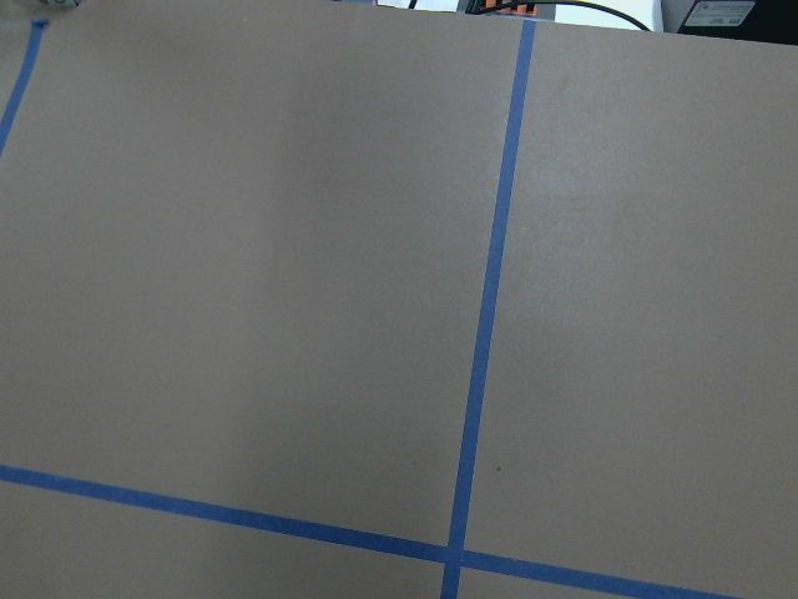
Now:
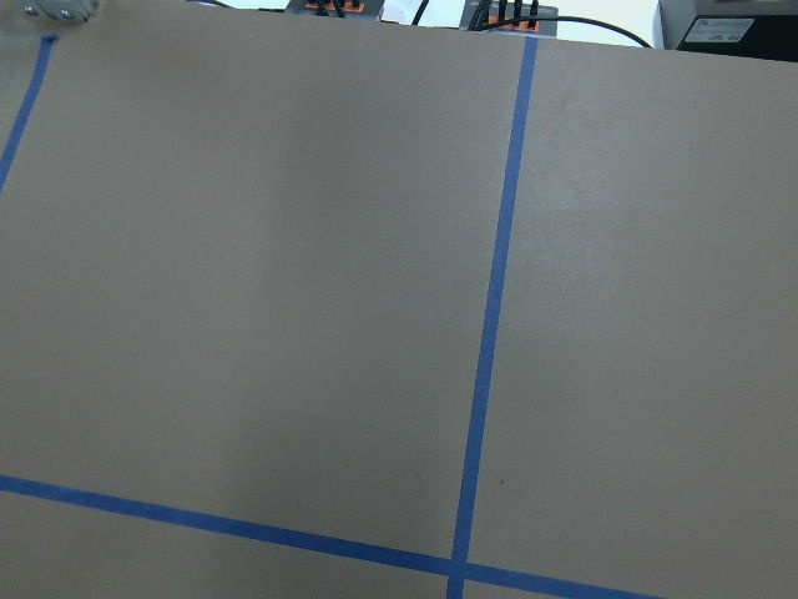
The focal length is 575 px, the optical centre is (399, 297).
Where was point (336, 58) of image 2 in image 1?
[330, 42]
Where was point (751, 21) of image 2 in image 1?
[751, 5]
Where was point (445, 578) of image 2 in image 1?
[442, 565]
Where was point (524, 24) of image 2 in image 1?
[522, 8]
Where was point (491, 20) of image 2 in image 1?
[489, 4]
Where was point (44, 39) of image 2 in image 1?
[34, 24]
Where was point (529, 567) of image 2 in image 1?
[526, 554]
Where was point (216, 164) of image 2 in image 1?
[209, 150]
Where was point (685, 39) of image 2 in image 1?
[684, 23]
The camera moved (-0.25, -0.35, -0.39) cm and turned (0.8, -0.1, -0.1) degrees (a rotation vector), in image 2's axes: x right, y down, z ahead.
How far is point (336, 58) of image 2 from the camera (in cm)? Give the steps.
Same point in image 1: (330, 42)
Lens distortion: small
With the camera's turn undone = (330, 42) rotated by (-0.8, 0.1, 0.1) degrees = (332, 51)
Disparity in y = 51 - 58 = -7 px, too small to triangulate
Depth ≈ 46.7 cm
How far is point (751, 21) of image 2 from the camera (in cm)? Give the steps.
Same point in image 1: (751, 5)
Lens distortion: small
With the camera's turn undone = (751, 5) rotated by (-0.8, 0.1, 0.1) degrees = (750, 15)
Disparity in y = 15 - 21 = -6 px, too small to triangulate
Depth ≈ 50.0 cm
